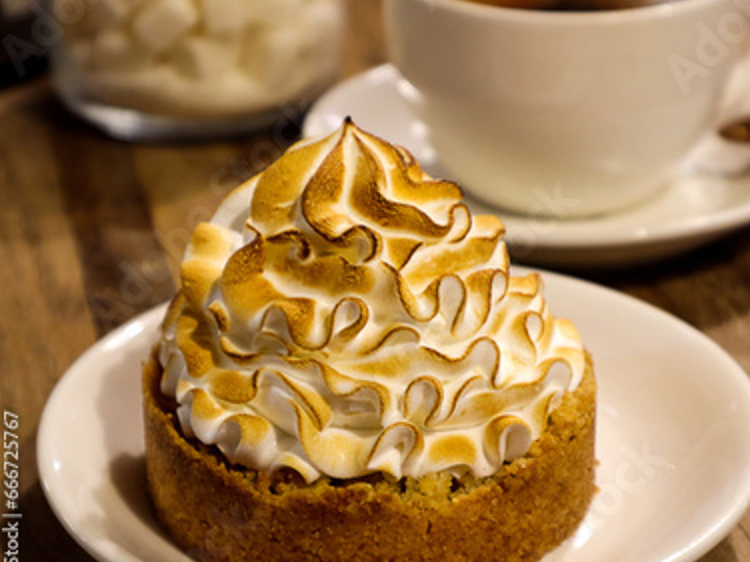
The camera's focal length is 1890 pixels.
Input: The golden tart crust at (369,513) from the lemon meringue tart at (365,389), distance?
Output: 0.9 inches
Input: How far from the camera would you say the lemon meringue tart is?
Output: 14.3 inches
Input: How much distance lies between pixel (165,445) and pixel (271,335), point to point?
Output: 1.2 inches
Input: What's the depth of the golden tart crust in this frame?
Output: 14.2 inches
